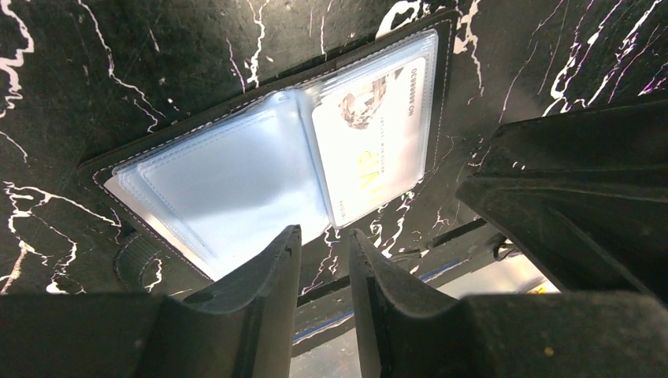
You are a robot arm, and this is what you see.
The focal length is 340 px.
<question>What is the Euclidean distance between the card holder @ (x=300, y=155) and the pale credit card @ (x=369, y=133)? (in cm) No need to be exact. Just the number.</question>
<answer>3</answer>
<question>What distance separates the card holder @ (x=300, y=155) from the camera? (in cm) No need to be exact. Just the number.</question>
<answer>15</answer>
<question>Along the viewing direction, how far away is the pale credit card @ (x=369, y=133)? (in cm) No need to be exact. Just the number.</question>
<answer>16</answer>
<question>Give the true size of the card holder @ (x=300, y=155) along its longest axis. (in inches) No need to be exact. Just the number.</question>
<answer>6</answer>
